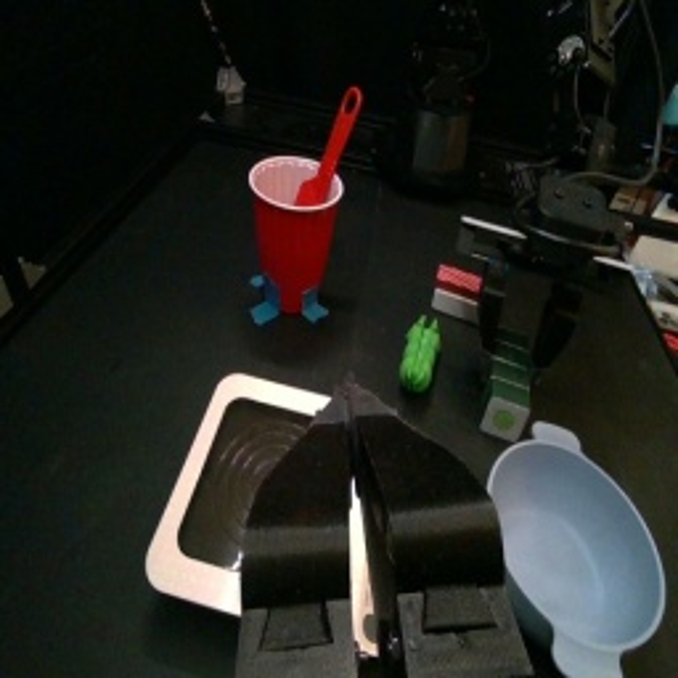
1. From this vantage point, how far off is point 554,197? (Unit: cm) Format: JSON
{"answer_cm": 36.0}
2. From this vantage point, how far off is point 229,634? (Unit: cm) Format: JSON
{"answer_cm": 28.8}
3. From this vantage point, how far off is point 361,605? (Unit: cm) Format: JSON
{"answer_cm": 26.7}
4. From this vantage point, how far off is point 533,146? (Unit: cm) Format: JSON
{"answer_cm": 82.6}
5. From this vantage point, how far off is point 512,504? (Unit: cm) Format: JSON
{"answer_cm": 35.5}
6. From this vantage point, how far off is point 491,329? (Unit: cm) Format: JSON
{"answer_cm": 41.7}
